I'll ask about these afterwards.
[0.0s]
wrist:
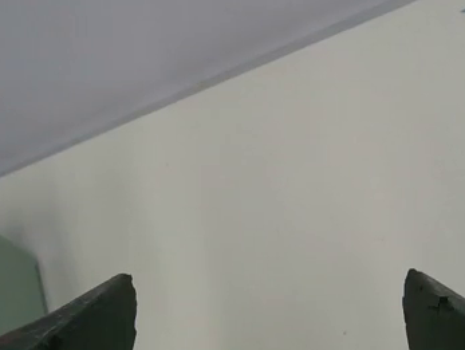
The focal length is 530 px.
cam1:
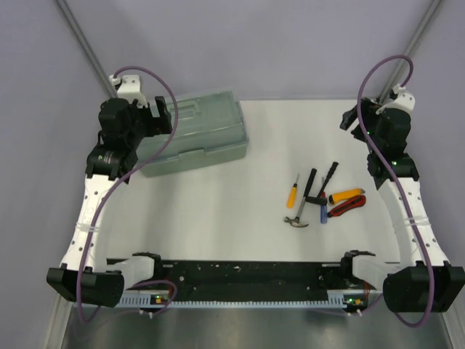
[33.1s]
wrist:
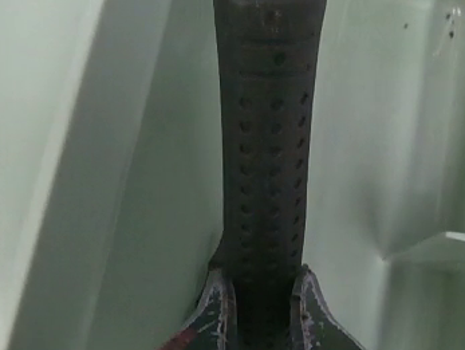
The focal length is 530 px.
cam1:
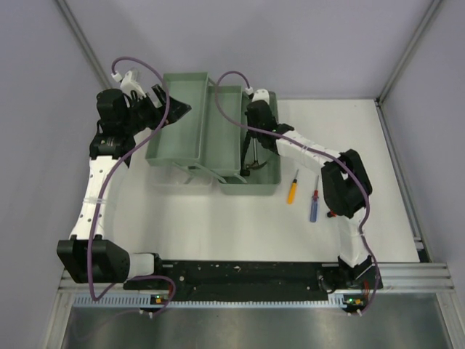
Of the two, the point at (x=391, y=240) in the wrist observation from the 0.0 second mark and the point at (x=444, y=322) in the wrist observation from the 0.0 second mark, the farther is the point at (x=391, y=240) in the wrist observation from the 0.0 second mark.
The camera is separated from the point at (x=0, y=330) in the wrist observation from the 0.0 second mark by 18.4 inches.
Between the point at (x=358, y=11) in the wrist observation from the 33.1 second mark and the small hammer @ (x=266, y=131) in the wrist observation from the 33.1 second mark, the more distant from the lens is the point at (x=358, y=11) in the wrist observation from the 33.1 second mark.
